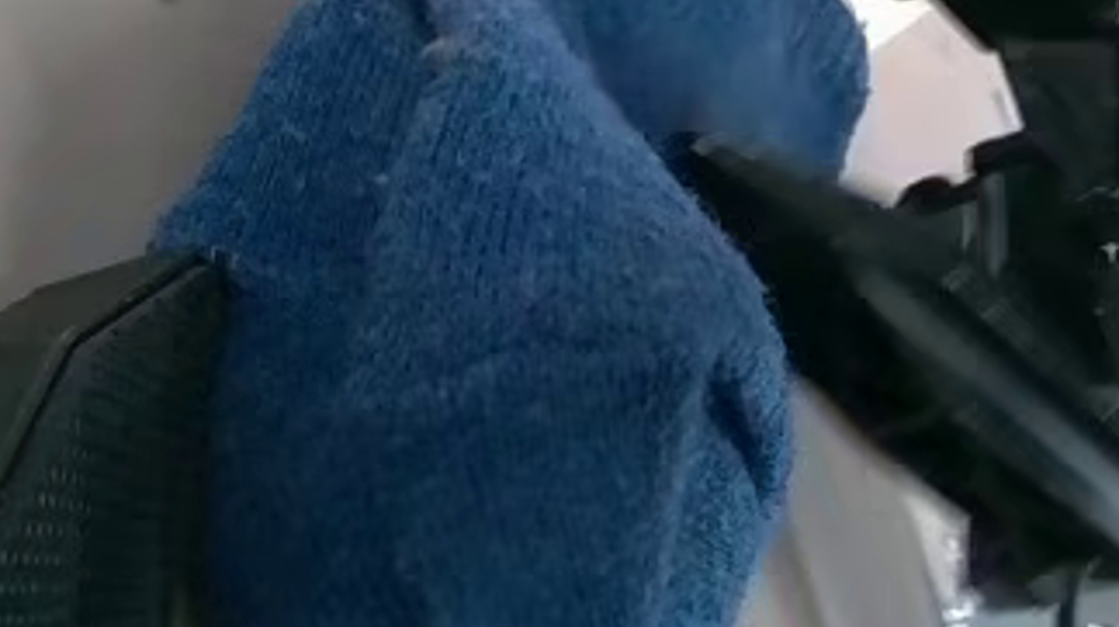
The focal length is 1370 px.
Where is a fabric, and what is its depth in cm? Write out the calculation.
Pixel: (500, 490)
Endpoints: (234, 292), (783, 405)
Span in the image = sqrt((783 - 234)^2 + (405 - 292)^2) = 561 px
Real span ≈ 4.1 cm
Depth = focal length * real span / span in the image = 1370 * 4.1 / 561 = 10.0 cm
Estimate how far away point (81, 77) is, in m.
0.096
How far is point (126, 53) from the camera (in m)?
0.100
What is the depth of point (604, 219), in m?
0.100
